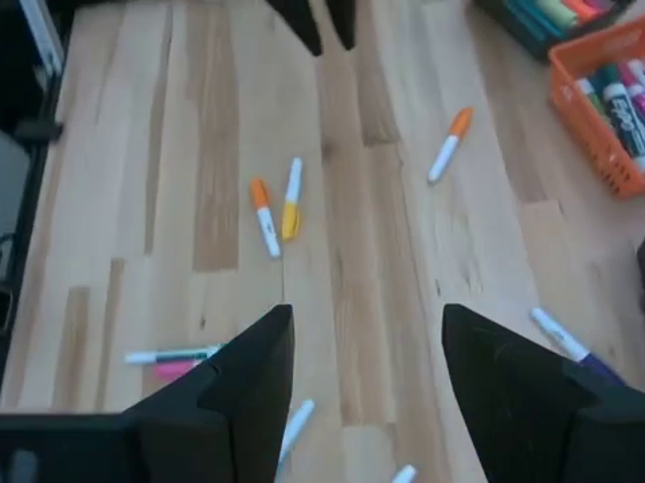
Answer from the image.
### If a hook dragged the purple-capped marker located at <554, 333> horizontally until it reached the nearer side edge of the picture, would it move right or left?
right

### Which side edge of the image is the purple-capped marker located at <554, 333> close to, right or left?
right

